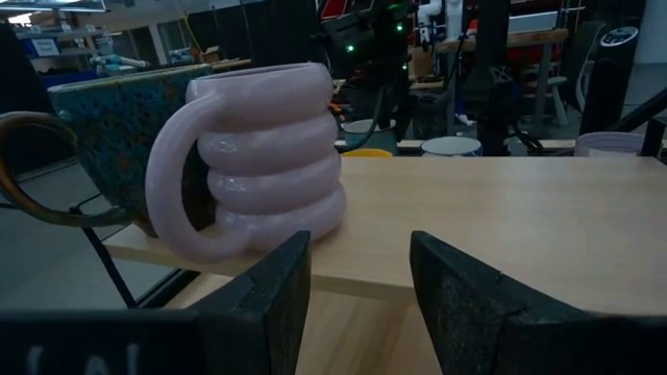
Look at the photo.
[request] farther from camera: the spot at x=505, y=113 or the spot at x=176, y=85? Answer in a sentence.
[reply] Comparing the spot at x=176, y=85 and the spot at x=505, y=113, the more distant object is the spot at x=505, y=113.
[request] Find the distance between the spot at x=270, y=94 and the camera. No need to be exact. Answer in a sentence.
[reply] The spot at x=270, y=94 has a depth from the camera of 17 cm.
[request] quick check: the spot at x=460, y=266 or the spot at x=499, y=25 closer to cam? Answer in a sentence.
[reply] The nearer to the camera, of the spot at x=460, y=266 and the spot at x=499, y=25, is the spot at x=460, y=266.
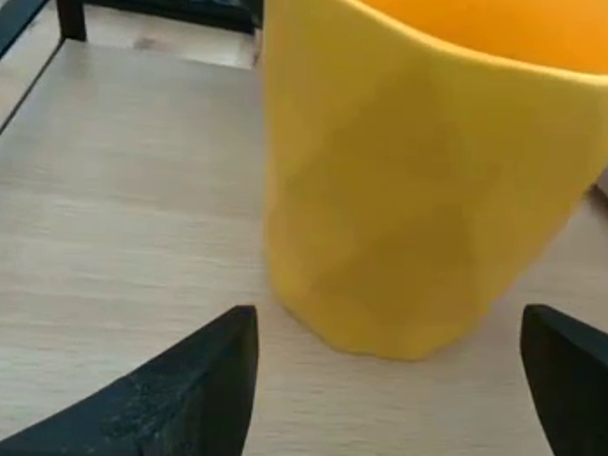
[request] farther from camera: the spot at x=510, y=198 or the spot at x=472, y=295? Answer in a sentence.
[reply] Comparing the spot at x=472, y=295 and the spot at x=510, y=198, the more distant object is the spot at x=472, y=295.
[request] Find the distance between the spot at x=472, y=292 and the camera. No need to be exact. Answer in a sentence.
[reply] The spot at x=472, y=292 has a depth from the camera of 13 cm.
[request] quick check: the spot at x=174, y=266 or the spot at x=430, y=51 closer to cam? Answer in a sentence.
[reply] The nearer to the camera, of the spot at x=174, y=266 and the spot at x=430, y=51, is the spot at x=430, y=51.
